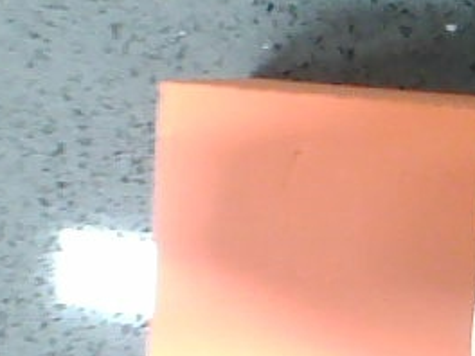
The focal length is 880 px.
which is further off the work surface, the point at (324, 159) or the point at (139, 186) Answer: The point at (324, 159)
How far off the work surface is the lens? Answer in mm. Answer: 213 mm
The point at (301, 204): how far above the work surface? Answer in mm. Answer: 58 mm
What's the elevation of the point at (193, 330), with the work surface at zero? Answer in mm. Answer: 58 mm
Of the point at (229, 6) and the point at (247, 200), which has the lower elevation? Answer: The point at (229, 6)
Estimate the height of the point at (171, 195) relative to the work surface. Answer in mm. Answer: 58 mm
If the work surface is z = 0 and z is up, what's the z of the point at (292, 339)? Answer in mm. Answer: 58 mm
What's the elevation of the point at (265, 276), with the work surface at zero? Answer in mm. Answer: 58 mm
